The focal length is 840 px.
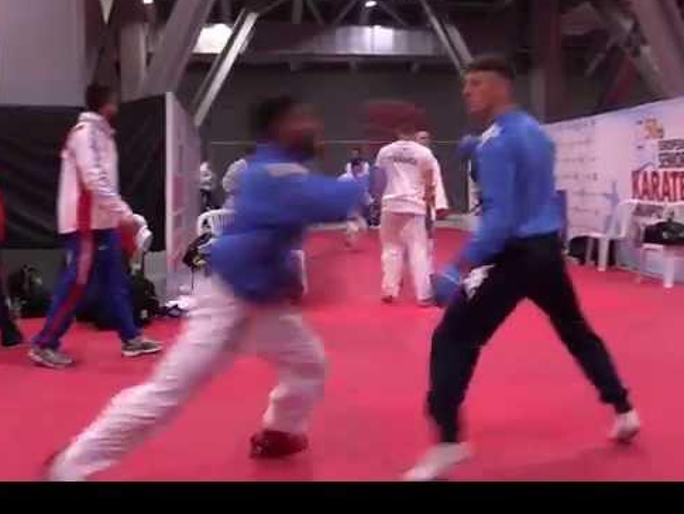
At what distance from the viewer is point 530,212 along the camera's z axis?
121 inches

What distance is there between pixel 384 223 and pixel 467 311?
16.0ft

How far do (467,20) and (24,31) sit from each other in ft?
51.3

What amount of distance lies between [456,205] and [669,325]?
16881 mm

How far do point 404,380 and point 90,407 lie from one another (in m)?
1.71

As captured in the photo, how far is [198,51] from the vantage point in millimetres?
21570

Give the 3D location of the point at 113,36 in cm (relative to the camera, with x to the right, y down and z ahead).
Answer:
(-362, -350, 1336)

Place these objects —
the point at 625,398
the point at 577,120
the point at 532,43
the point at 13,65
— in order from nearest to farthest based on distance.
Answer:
the point at 625,398 → the point at 13,65 → the point at 577,120 → the point at 532,43

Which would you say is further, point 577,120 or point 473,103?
point 577,120

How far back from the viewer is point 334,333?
6.46 m

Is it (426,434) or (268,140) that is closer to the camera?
(268,140)

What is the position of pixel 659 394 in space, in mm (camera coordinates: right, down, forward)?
(1680, 728, 4429)

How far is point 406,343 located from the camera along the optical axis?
19.7 ft

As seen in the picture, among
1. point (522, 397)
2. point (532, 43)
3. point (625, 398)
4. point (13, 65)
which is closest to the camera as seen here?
point (625, 398)

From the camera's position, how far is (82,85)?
8425mm

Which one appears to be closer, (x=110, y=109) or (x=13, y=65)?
(x=110, y=109)

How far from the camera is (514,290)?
10.1 ft

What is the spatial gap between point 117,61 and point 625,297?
9.61 metres

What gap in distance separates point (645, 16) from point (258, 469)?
8.97 meters

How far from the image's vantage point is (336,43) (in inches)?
837

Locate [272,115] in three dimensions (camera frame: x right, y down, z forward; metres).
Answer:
(-0.24, -0.49, 2.93)

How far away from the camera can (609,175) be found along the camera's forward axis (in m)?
10.9

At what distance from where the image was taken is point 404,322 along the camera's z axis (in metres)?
6.91
